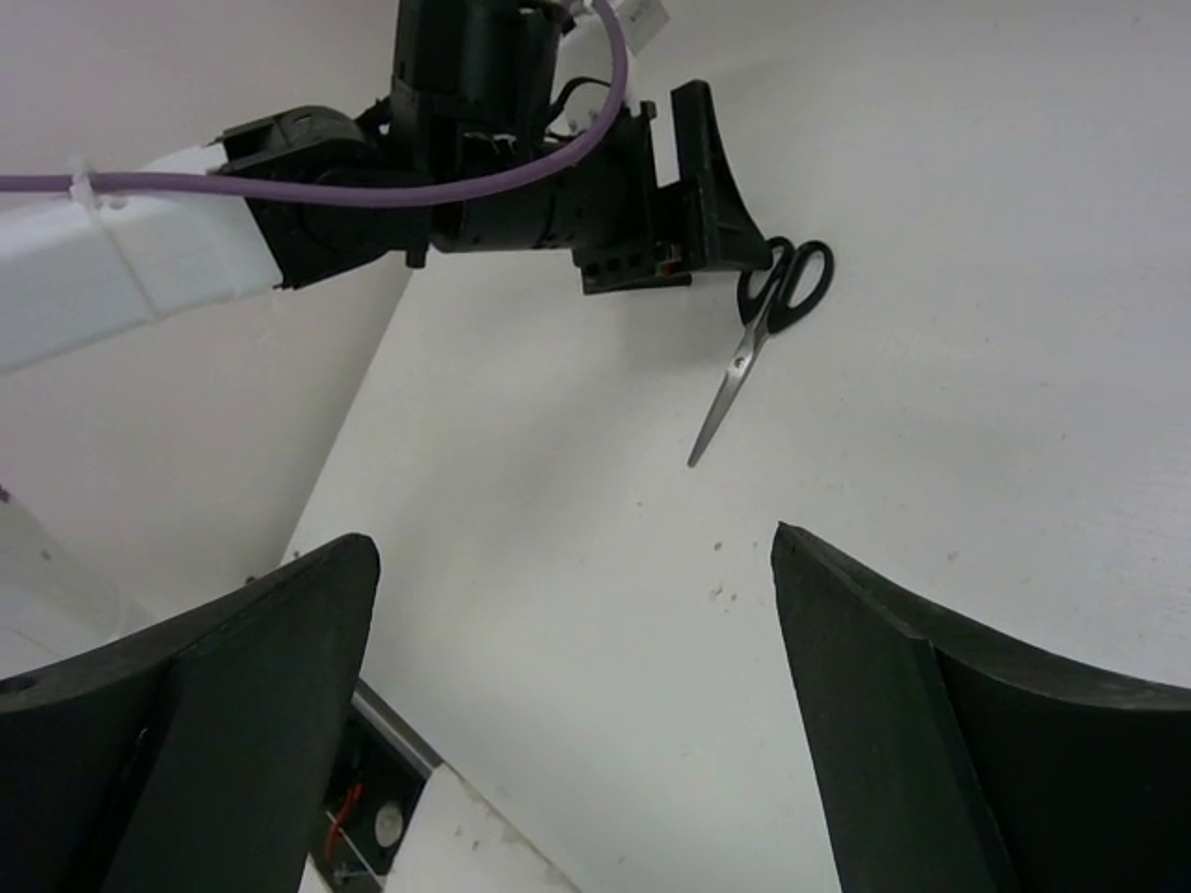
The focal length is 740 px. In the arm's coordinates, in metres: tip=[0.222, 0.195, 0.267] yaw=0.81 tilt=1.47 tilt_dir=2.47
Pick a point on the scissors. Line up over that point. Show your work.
Scissors: pixel (767, 315)
Where the gripper would land: (969, 731)
Offset right in the picture ≈ -0.048 m
Offset up in the picture ≈ 0.249 m
Picture right, in the arm's axes = (cos(yaw), sin(yaw)) = (cos(0.81), sin(0.81)) = (0.689, 0.724)
Picture up, in the arm's axes = (-sin(yaw), cos(yaw)) = (-0.724, 0.689)
Move = offset right × picture right + offset up × picture up = -0.048 × (0.689, 0.724) + 0.249 × (-0.724, 0.689) = (-0.213, 0.137) m
New position = tip + move = (0.222, 0.195) + (-0.213, 0.137) = (0.009, 0.332) m
Distance to move = √((-0.213)² + 0.137²) = 0.253 m
Already lined up (within 0.02 m)? 0.253 ≥ 0.02, so no
